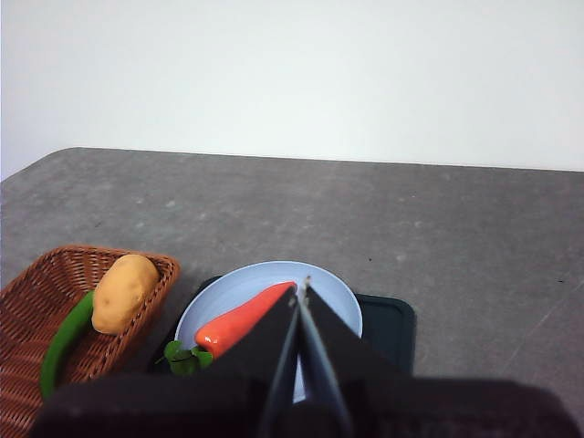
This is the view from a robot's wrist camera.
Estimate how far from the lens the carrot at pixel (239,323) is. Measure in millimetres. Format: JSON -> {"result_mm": 431}
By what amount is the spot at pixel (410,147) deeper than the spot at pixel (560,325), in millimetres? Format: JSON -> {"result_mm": 310}
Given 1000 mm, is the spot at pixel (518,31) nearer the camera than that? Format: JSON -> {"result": true}
